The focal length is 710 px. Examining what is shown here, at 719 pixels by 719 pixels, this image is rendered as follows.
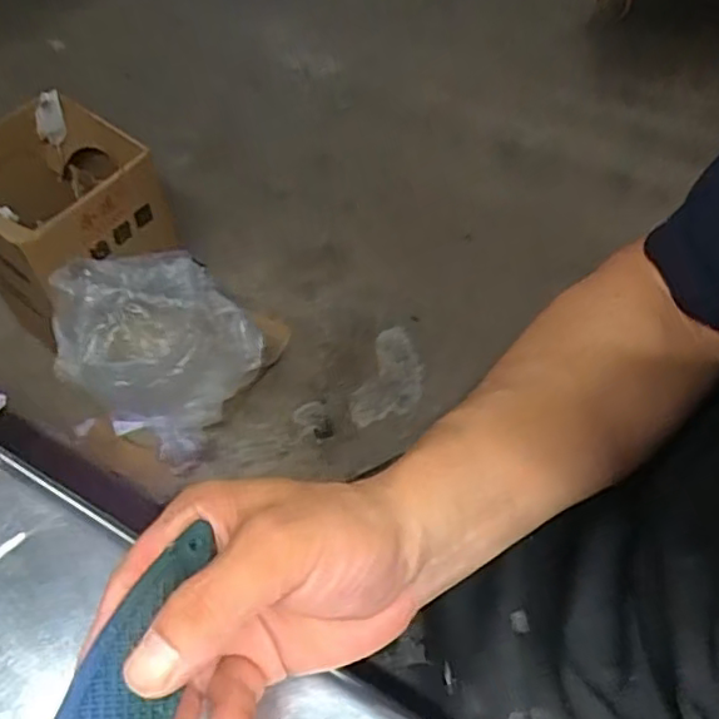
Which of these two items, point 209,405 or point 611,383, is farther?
point 209,405

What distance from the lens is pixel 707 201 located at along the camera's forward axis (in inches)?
13.53

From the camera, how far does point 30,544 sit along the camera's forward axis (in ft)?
1.11

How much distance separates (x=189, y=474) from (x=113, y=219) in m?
0.42

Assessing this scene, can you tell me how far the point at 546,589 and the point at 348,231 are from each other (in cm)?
115.5

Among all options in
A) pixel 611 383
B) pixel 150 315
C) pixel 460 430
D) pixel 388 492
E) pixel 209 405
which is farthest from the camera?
pixel 209 405

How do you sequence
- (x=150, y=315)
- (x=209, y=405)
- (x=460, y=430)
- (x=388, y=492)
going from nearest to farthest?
(x=388, y=492) → (x=460, y=430) → (x=150, y=315) → (x=209, y=405)

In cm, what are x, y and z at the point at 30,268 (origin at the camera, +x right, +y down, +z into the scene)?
(-49.5, -13.7, 104.7)

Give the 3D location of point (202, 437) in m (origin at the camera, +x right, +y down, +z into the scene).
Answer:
(-0.249, 0.124, 1.102)

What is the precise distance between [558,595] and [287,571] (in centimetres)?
23.6

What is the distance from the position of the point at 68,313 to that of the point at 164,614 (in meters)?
0.79

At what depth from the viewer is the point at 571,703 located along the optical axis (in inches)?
13.65

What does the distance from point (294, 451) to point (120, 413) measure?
29.5cm

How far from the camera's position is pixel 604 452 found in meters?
0.34

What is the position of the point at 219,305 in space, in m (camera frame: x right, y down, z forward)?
(-0.203, -0.079, 1.022)

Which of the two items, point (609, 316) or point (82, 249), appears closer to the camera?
point (609, 316)

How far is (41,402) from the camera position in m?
1.29

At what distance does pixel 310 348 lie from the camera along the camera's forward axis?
132.6 cm

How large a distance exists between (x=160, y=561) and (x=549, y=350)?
19.8cm

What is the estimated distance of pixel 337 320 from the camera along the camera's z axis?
137.0 centimetres

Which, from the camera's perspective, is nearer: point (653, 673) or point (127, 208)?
point (653, 673)

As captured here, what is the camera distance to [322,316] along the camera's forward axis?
136.6 cm

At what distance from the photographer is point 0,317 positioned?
4.300ft
